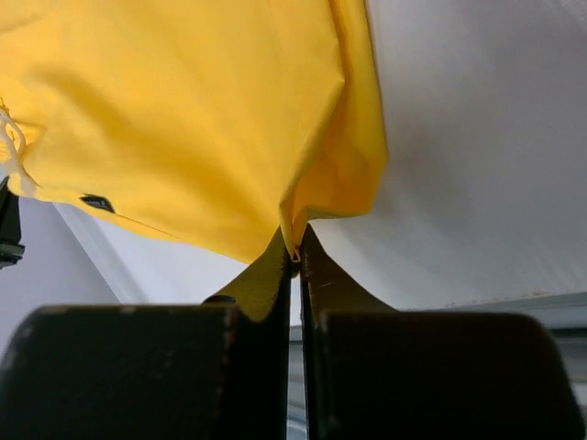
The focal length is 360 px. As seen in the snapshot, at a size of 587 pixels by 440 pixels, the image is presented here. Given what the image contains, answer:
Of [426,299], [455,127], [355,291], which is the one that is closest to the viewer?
[355,291]

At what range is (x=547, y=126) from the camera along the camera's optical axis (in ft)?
0.318

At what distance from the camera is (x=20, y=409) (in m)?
0.031

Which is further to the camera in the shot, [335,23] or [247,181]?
[247,181]

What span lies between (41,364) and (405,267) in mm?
140

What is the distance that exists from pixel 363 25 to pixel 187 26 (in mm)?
88

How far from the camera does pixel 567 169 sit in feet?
0.321

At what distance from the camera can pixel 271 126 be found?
0.156m

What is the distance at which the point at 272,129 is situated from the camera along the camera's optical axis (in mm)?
157

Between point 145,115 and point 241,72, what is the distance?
9.5 centimetres

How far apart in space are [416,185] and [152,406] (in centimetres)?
12.1

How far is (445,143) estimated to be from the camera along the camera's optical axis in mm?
119

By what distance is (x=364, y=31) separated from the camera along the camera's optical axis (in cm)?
11.7

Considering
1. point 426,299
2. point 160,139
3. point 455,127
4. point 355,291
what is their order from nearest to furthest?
point 355,291, point 455,127, point 426,299, point 160,139

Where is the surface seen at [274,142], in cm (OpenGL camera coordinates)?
(-1.0, 3.5, -15.8)

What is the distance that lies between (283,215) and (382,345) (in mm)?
103

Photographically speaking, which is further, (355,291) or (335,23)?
(335,23)

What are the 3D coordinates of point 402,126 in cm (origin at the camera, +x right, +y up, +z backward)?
(3.7, 3.4, -12.7)

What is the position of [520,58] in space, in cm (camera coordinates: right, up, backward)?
(5.9, 4.4, -9.4)

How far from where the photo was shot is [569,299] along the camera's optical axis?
0.371ft

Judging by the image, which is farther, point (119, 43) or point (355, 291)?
point (119, 43)

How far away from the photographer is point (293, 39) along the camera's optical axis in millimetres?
130

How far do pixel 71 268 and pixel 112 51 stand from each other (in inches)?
26.17
